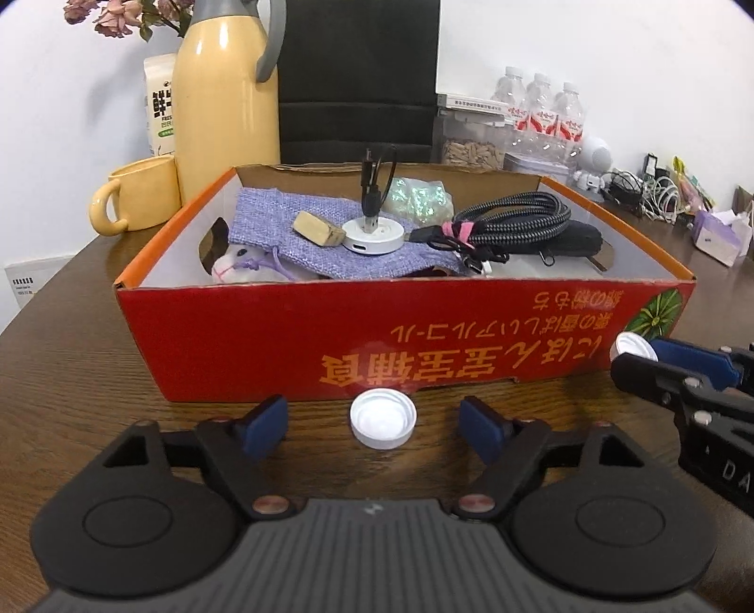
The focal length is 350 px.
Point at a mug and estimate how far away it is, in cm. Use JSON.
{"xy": [137, 198], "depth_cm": 33.9}
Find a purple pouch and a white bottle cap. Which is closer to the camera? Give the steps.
Purple pouch: pixel (263, 219), depth ~ 18.4 cm
White bottle cap: pixel (383, 418), depth ~ 15.4 cm
Compare the depths: 15.4 < 18.4
Answer: white bottle cap
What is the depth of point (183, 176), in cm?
36.7
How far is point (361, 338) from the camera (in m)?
0.146
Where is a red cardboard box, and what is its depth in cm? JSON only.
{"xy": [377, 330], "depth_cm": 14.4}
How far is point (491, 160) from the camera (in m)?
0.495
